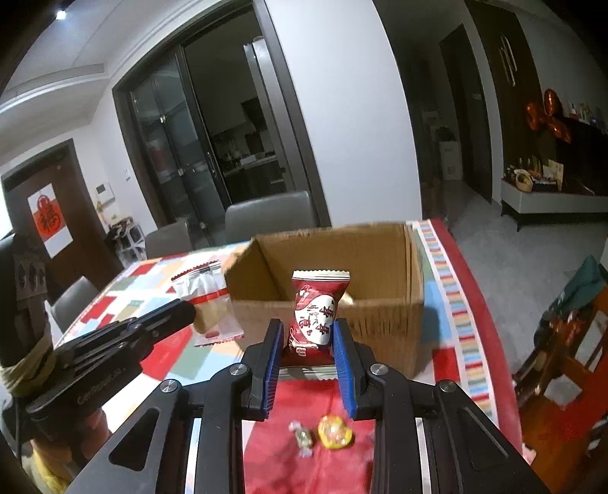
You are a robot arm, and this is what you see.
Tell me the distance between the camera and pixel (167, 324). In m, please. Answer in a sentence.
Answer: Pixel (167, 324) appears at a camera distance of 0.133 m.
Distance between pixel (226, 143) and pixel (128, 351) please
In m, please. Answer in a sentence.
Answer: The segment joining pixel (226, 143) and pixel (128, 351) has a length of 4.264 m.
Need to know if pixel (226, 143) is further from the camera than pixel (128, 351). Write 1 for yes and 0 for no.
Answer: 1
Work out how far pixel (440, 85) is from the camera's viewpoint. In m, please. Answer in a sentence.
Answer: In camera coordinates, pixel (440, 85) has a depth of 2.252 m.
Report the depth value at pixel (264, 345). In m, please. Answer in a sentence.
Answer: From the look of it, pixel (264, 345) is 0.094 m from the camera.
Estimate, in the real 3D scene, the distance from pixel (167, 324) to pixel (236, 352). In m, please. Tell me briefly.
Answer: Straight-line distance, pixel (167, 324) to pixel (236, 352): 0.267 m.
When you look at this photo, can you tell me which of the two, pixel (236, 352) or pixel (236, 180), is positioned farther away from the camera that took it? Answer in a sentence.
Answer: Comparing pixel (236, 180) and pixel (236, 352), the more distant object is pixel (236, 180).
